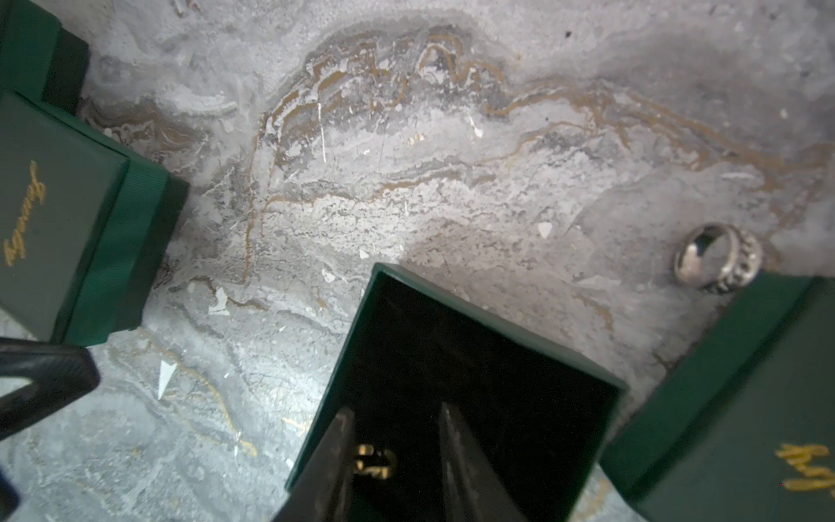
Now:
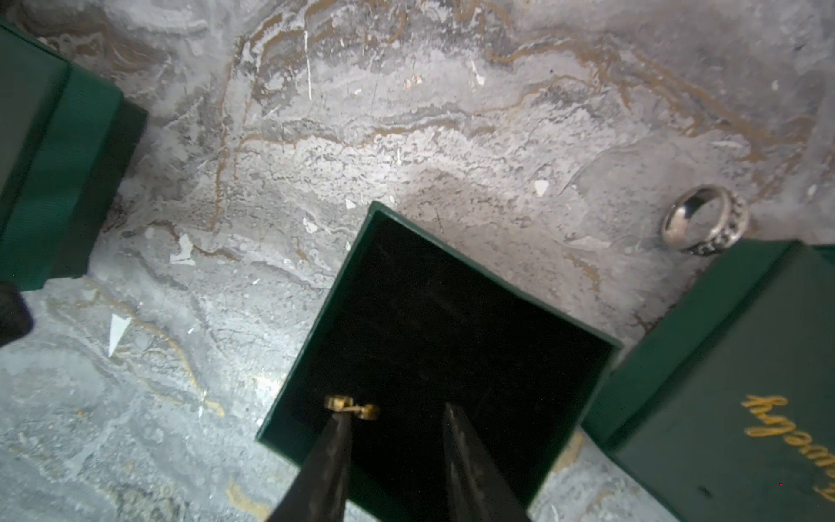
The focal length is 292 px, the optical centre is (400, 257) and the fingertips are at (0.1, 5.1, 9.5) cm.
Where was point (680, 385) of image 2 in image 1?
[703, 432]
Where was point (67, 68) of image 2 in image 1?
[127, 161]
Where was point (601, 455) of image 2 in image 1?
[624, 504]
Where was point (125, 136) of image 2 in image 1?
[172, 206]
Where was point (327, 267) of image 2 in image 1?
[345, 313]
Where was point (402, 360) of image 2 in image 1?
[416, 406]
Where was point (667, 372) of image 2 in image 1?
[689, 417]
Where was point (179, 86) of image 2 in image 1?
[214, 159]
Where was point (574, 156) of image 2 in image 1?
[576, 197]
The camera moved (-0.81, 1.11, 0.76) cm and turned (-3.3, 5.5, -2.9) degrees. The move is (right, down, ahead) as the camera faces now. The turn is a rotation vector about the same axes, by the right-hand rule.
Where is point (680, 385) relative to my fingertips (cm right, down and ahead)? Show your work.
In image 1: (703, 432)
Lens distortion: small
Corrected for the turn = (703, 432) rotated by (3.3, -5.5, 2.9) degrees = (634, 409)
Disparity in x = 634 − 680 = -46 px
Pixels from centre = 634 − 400 = 234 px
Depth = (focal length × move right − pixels from centre × move ahead) ÷ disparity = (292 × (-0.81) − 234 × 0.76) ÷ (-46) = (-236.52 − 177.84) ÷ (-46) = -414.36 ÷ (-46) = 9.0 cm
Right of the camera ≈ 8.7 cm
Down from the camera ≈ 3.7 cm
From the fingertips = (right, down, depth) − fingertips = (8.7, 3.7, 9.0) − (0.1, 5.1, 9.5) = (8.6, -1.4, -0.5) cm
Would closing now pinch that exact spot? no
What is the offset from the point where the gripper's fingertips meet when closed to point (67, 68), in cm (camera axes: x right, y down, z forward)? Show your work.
In image 1: (127, 161)
Lens distortion: small
Corrected for the turn = (127, 161) rotated by (3.3, -5.5, 2.9) degrees = (68, 114)
Disparity in y = 114 − 68 = 46 px
Pixels from centre = 114 − 257 = -143 px
Depth = (focal length × move down − pixels from centre × move ahead) ÷ disparity = (292 × 1.11 − (-143) × 0.76) ÷ 46 = (324.12 − (-108.68)) ÷ 46 = 432.8 ÷ 46 = 9.4 cm
Right of the camera ≈ -10.8 cm
Down from the camera ≈ -5.7 cm
From the fingertips = (right, down, depth) − fingertips = (-10.8, -5.7, 9.4) − (0.1, 5.1, 9.5) = (-10.9, -10.8, -0.1) cm
Would closing now pinch that exact spot? no
